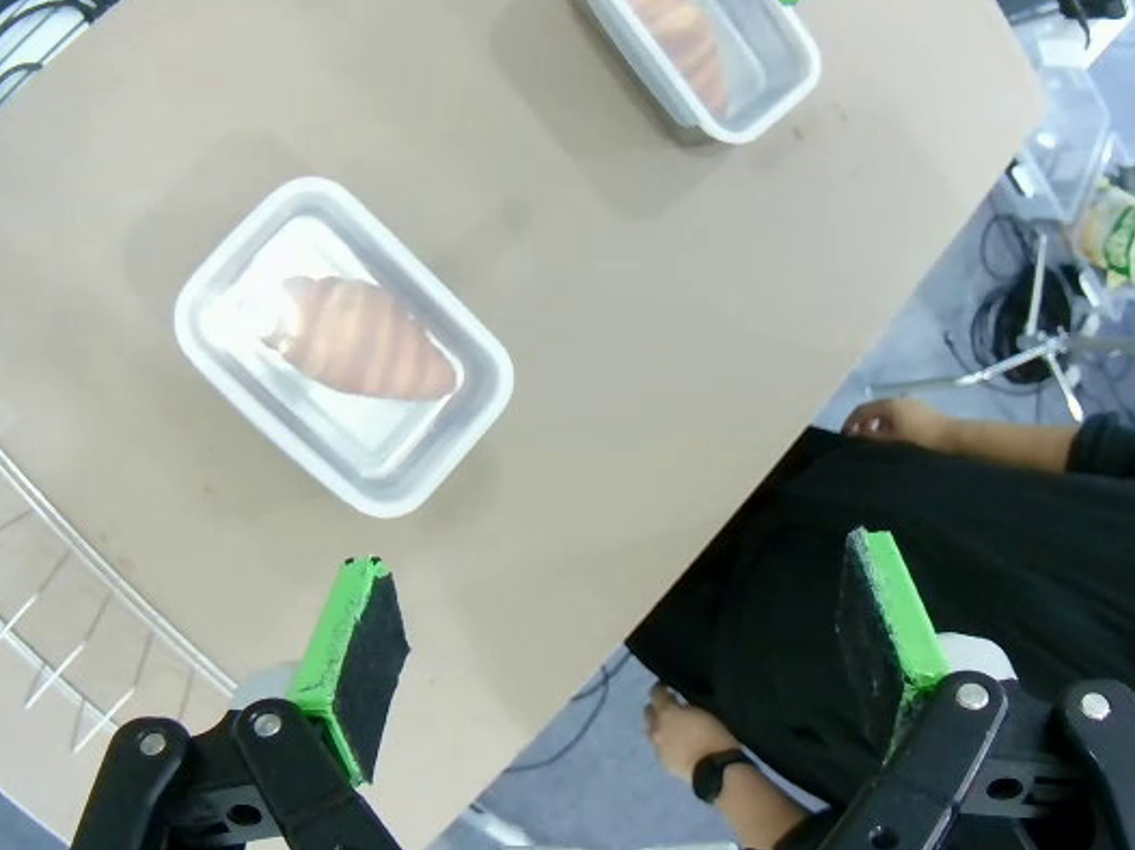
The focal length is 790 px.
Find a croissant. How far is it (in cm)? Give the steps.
Location: (344, 333)
Edges: (348, 392), (386, 291)
Size in pixels = sqrt((386 - 348)^2 + (392 - 291)^2) = 108 px
Real size ≈ 6.6 cm
Distance = focal length * real size / size in pixels = 790 * 6.6 / 108 = 48.3 cm
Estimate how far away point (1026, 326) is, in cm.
185.4
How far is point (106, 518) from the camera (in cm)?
43.1
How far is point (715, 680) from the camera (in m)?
0.636
